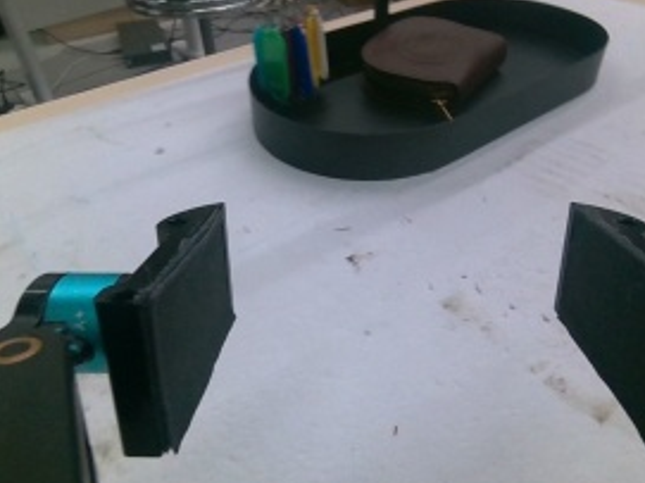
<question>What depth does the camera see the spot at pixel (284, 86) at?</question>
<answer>Estimated at 0.341 m.</answer>
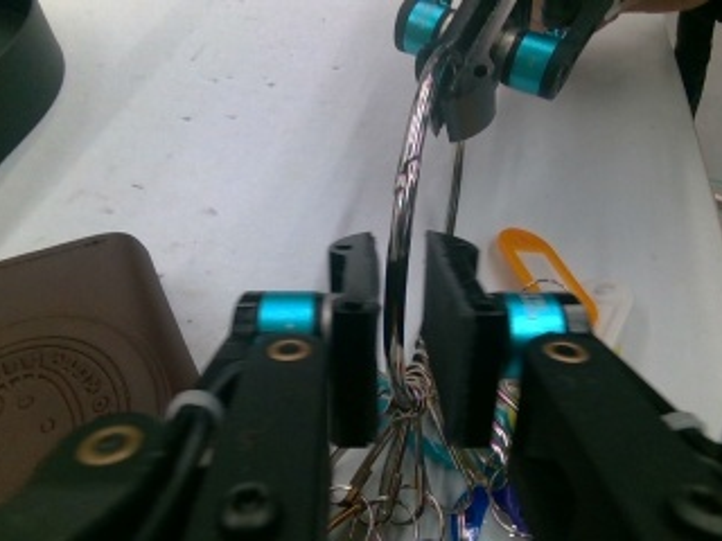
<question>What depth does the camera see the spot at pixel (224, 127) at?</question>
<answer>Estimated at 0.210 m.</answer>
